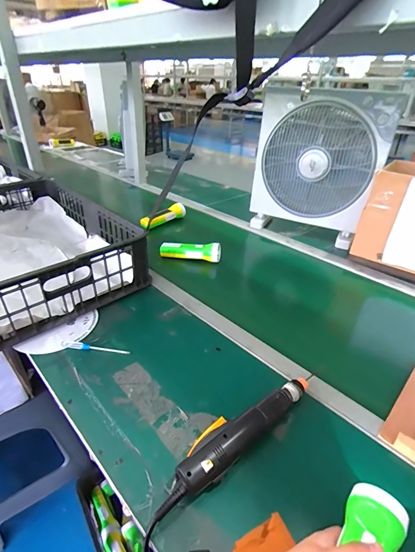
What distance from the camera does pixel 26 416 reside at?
78.8cm

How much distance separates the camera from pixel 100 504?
1003 mm

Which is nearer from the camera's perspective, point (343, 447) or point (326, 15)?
point (326, 15)

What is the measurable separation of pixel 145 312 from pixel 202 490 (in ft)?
1.251

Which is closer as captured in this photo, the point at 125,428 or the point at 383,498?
the point at 383,498

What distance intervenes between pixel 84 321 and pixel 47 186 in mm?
599

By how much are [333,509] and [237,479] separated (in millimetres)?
118

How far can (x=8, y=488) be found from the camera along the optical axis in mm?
1094

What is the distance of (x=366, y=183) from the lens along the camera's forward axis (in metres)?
0.900

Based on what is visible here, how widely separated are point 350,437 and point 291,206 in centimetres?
74.7

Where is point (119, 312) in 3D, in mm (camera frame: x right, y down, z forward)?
(-194, 80, 687)

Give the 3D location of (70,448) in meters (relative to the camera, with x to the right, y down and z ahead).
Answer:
(-0.410, 0.515, 0.929)

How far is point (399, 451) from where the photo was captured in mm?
430

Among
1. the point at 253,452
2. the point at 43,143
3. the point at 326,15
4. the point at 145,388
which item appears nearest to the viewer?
the point at 326,15

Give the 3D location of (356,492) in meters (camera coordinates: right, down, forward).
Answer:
(0.160, 0.233, 0.334)

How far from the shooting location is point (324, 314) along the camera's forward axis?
1068 mm

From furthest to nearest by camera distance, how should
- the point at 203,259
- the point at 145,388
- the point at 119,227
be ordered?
the point at 203,259 > the point at 119,227 > the point at 145,388

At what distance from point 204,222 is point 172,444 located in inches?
33.55

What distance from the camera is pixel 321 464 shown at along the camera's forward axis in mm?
425

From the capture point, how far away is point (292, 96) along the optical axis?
0.896 meters

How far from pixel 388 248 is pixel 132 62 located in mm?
1143

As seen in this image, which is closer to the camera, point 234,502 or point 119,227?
point 234,502

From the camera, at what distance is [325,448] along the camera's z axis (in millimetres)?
442
